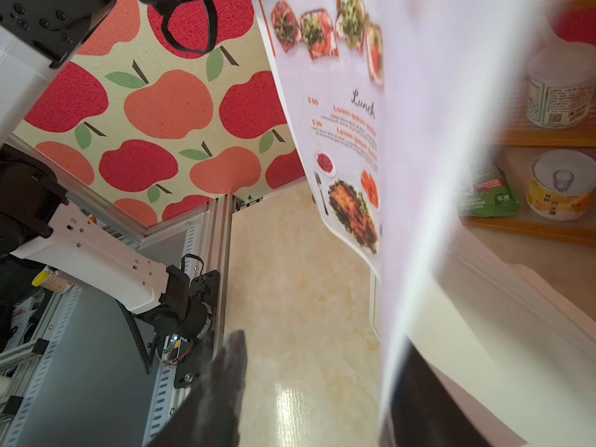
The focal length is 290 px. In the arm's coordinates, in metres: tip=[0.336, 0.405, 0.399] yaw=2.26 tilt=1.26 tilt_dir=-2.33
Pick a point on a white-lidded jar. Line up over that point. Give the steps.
White-lidded jar: at (563, 71)
Spot straight below the gripper: below the picture
Gap right in the picture ≈ 0.244 m
Gap up in the picture ≈ 0.286 m
Picture right, in the arm's axes = (cos(yaw), sin(yaw)) = (cos(2.26), sin(2.26)) = (-0.636, 0.772)
Picture up, in the arm's axes = (-sin(yaw), cos(yaw)) = (-0.772, -0.636)
Move = gap right * picture right + gap up * picture up = 0.244 * (-0.636, 0.772) + 0.286 * (-0.772, -0.636) = (-0.376, 0.006) m
Target = tip + move = (0.336, 0.405) + (-0.376, 0.006) = (-0.040, 0.411) m
Length of the move = sqrt((-0.376)^2 + 0.006^2) = 0.376 m
Lined up before moving (within 0.02 m)? 0.376 >= 0.02, so no
